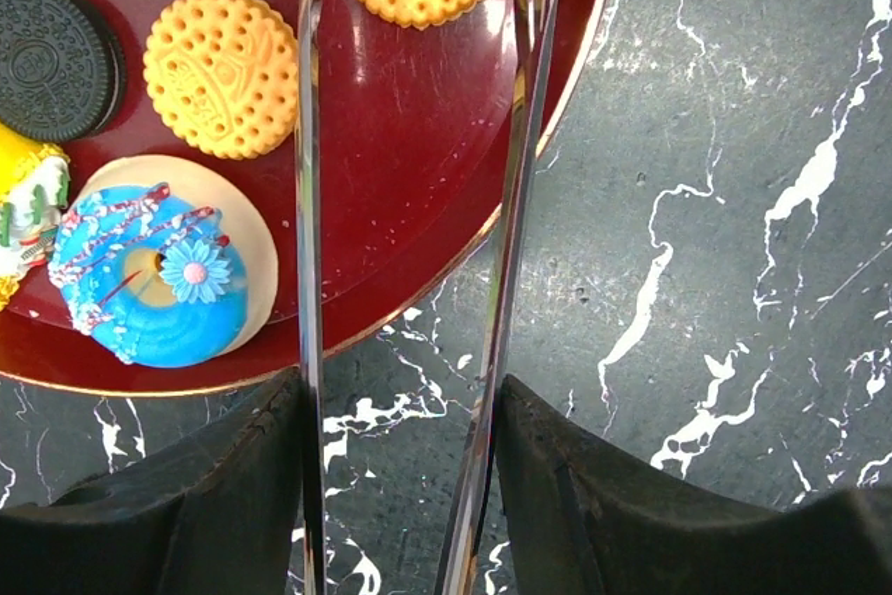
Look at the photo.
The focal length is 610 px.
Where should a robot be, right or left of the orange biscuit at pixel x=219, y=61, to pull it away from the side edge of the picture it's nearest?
right

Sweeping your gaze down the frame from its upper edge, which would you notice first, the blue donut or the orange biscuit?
the orange biscuit

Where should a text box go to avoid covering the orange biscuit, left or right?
right

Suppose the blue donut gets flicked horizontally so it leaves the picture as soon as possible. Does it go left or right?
left

